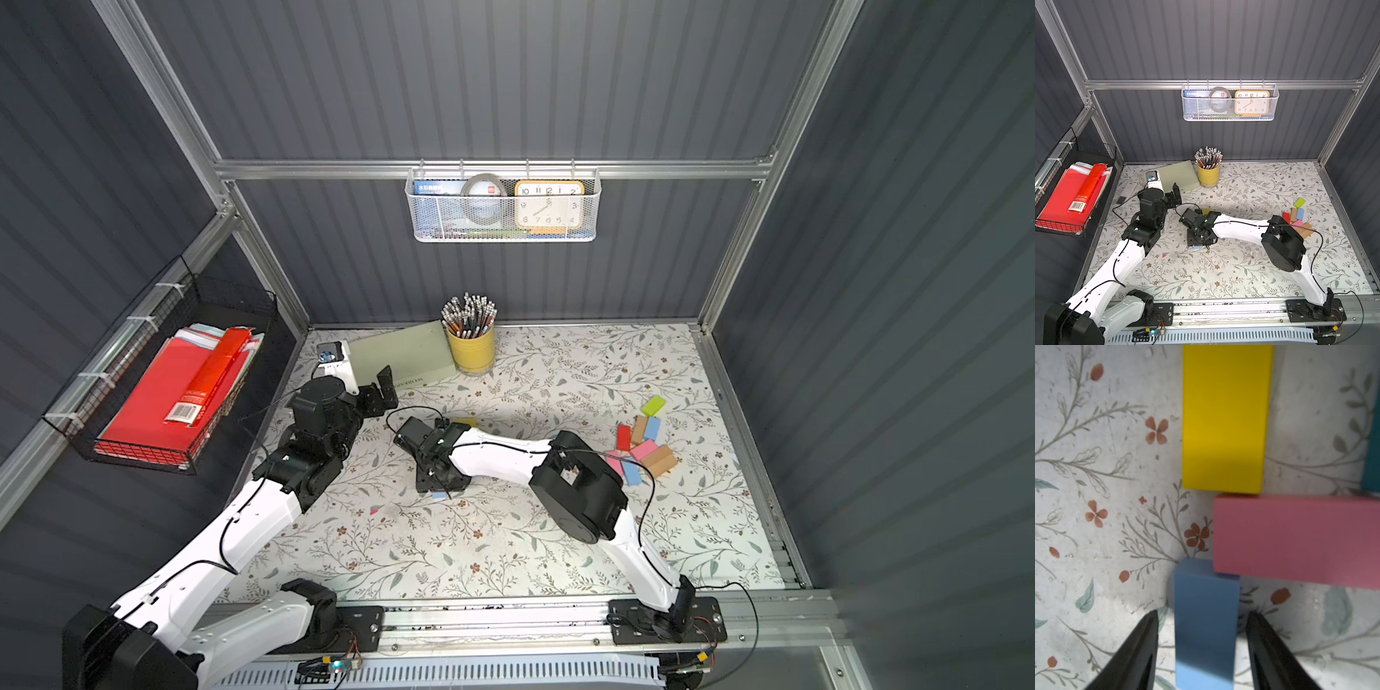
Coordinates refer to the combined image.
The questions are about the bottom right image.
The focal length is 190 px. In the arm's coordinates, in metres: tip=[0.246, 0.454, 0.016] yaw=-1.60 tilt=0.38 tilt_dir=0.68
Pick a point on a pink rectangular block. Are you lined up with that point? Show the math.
Pink rectangular block: pixel (1326, 547)
Where the gripper would land: (1207, 624)
Gap right in the picture ≈ 0.045 m
Gap up in the picture ≈ 0.044 m
Picture right, in the arm's axes = (cos(yaw), sin(yaw)) = (cos(-1.60), sin(-1.60)) = (-0.029, -1.000)
Picture up, in the arm's axes = (-sin(yaw), cos(yaw)) = (1.000, -0.029)
Move = gap right × picture right + gap up × picture up = 0.045 × (-0.029, -1.000) + 0.044 × (1.000, -0.029) = (0.043, -0.046) m
Target = tip + move = (0.246, 0.454) + (0.043, -0.046) = (0.289, 0.408) m
Length of the move = √(0.043² + (-0.046)²) = 0.063 m
Lined up (within 0.02 m)? 0.063 ≥ 0.02, so no
